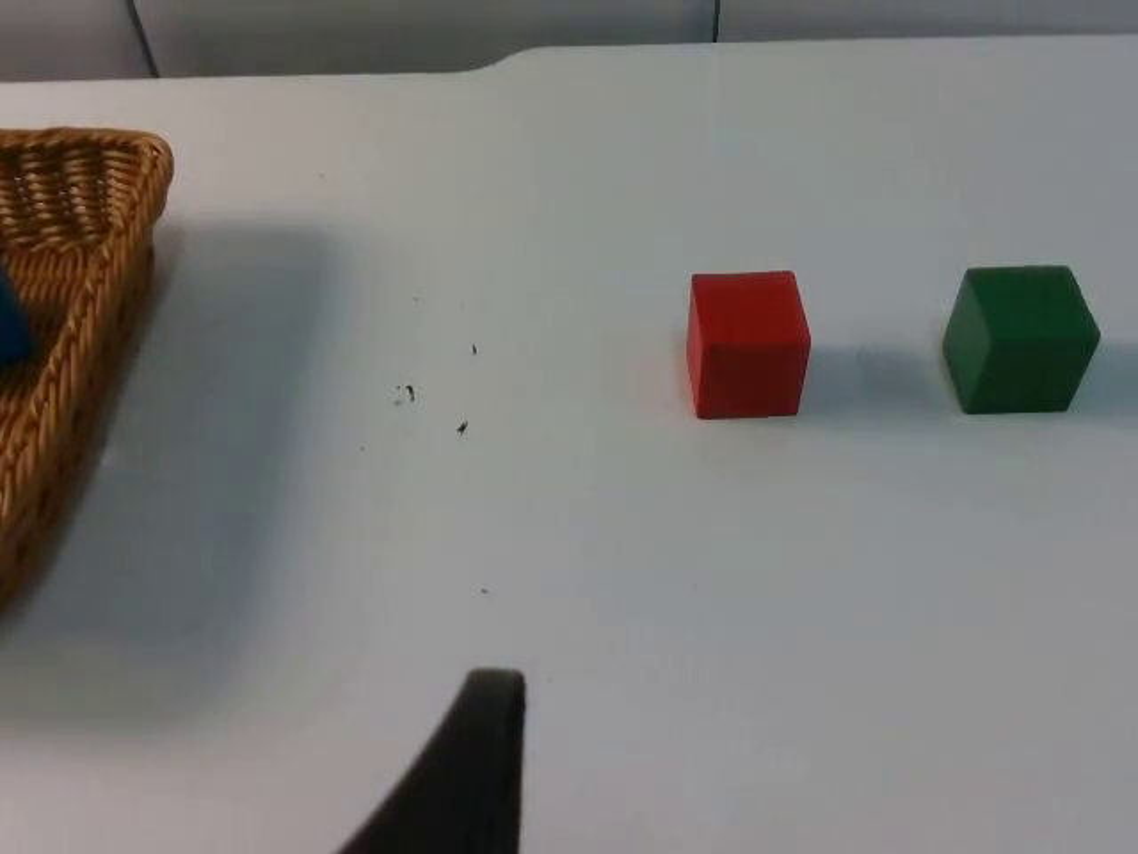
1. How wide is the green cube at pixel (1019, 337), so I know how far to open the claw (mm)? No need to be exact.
76
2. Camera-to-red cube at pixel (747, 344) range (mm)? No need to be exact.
489
